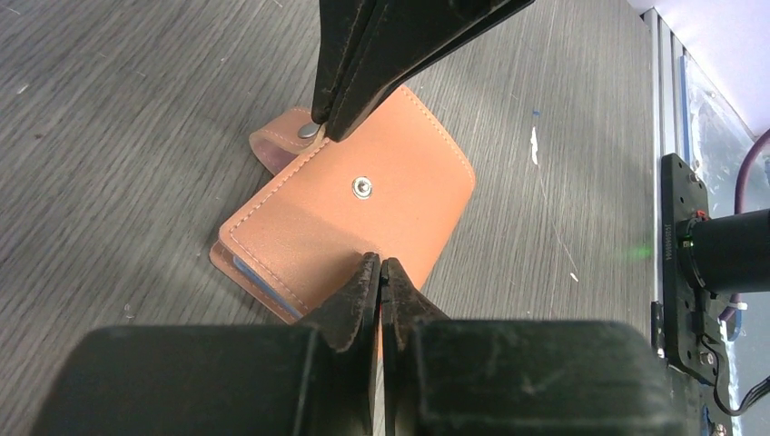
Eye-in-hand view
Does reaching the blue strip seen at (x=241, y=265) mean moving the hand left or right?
Confirmed: left.
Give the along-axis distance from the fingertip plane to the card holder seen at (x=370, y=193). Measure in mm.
27 millimetres or so.
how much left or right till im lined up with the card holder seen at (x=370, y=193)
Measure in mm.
Estimate: 3 millimetres to the left.
